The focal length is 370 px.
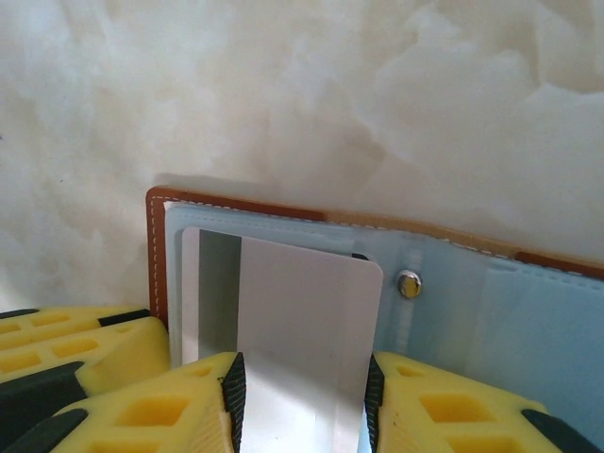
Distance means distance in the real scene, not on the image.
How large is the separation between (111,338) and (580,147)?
0.121 metres

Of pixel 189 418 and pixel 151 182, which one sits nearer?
pixel 189 418

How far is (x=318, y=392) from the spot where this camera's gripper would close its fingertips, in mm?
8

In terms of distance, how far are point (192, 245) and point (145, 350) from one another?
33 mm

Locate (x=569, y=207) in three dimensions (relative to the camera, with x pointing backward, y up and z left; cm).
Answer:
(-7.7, 0.5, -5.6)

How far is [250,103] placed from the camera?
3.89 inches

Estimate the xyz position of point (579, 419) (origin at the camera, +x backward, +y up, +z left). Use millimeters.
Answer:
(-84, -43, -63)

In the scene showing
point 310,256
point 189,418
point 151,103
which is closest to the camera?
point 189,418

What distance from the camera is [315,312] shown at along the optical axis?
3.61 inches

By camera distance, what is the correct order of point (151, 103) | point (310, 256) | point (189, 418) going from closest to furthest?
point (189, 418) < point (310, 256) < point (151, 103)

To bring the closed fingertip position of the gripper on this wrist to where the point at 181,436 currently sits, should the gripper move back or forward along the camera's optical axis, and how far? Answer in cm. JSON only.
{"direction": "back", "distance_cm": 3.6}

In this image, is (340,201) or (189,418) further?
(340,201)

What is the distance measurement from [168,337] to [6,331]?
0.046m

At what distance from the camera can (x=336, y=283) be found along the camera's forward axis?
0.088 m

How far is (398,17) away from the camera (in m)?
0.081

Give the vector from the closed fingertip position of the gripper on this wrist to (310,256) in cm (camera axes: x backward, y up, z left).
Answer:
(0.3, 2.9, -0.1)

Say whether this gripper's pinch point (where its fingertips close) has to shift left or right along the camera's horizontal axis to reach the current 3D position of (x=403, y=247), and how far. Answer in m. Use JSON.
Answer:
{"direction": "right", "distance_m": 0.024}

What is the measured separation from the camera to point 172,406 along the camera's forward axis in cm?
7.1

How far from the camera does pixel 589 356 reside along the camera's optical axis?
0.265 feet

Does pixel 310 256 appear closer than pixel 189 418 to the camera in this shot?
No

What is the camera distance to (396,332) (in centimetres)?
9.6

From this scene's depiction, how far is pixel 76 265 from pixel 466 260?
0.442 ft

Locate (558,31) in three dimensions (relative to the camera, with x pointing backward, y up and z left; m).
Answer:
(-0.072, 0.039, -0.050)

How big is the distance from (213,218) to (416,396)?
6.7 centimetres

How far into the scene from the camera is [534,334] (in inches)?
3.31

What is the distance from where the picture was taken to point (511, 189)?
8.1cm
